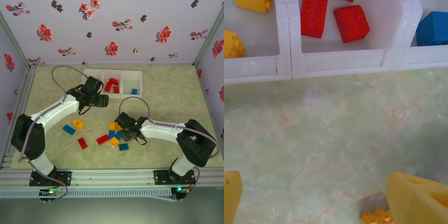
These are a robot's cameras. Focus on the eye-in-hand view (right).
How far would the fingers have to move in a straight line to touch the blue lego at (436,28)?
~0.250 m

